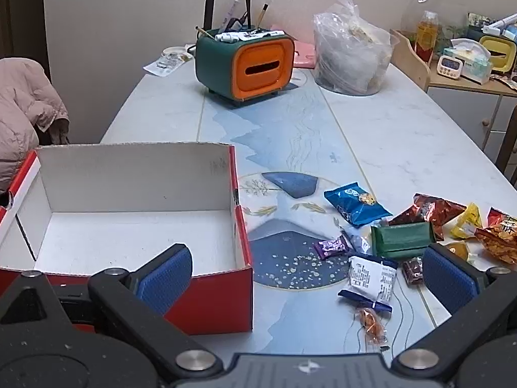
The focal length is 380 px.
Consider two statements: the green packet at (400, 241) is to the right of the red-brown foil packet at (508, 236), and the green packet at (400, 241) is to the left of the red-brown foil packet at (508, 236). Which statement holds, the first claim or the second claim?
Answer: the second claim
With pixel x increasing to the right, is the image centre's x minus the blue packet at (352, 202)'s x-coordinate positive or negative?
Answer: negative
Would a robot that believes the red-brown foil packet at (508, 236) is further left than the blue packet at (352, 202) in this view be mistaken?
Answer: yes
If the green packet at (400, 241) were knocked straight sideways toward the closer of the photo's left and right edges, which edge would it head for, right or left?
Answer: right
